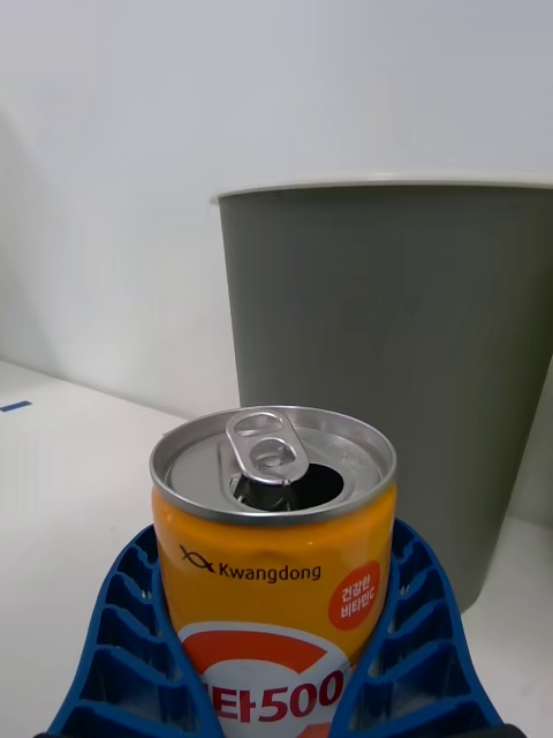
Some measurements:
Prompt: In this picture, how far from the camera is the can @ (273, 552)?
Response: 11.6 centimetres

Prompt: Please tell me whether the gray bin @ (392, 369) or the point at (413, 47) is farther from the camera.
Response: the point at (413, 47)

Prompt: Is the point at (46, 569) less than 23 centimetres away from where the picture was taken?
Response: no

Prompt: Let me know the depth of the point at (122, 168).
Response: 48.5 centimetres

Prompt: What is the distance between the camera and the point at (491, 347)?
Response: 18.9 centimetres

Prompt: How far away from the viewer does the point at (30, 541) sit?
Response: 31.8 centimetres

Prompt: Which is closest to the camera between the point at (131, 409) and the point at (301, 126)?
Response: the point at (301, 126)

